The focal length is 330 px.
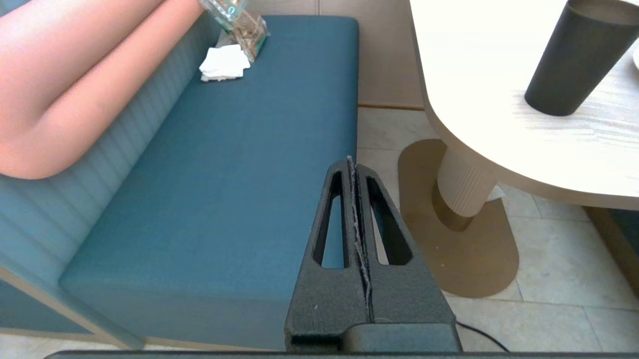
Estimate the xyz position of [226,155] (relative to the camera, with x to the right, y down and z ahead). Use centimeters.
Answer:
(-22.6, -6.5, 77.6)

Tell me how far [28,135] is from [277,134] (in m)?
0.479

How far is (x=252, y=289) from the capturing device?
1.835 feet

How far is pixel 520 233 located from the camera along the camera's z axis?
44.87 inches

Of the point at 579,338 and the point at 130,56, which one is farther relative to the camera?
the point at 579,338

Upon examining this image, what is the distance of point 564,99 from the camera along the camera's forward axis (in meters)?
0.387

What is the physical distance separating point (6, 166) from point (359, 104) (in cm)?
147.1

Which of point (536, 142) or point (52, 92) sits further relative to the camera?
point (52, 92)

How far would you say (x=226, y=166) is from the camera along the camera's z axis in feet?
2.469

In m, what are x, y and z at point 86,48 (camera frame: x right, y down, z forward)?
(-0.415, -0.237, 0.566)

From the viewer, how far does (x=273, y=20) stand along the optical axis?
1.296 metres

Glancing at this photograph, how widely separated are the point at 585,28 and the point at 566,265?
1.001m

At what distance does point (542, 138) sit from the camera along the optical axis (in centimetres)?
37.7

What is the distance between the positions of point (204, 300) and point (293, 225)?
0.684 feet

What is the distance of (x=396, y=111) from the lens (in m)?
1.618

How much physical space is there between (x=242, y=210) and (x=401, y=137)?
3.321 feet

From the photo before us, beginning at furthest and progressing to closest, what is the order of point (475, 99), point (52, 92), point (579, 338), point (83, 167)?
point (579, 338), point (83, 167), point (52, 92), point (475, 99)

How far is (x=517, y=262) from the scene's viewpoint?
1.044m

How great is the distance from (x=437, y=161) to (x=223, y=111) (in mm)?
873

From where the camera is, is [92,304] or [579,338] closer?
[92,304]

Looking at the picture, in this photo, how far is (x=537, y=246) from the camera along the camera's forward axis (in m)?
1.107

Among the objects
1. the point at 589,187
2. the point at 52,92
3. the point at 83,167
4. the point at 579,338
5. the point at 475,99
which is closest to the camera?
the point at 589,187

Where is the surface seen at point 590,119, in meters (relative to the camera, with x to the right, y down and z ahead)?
(0.333, -0.078, 0.401)
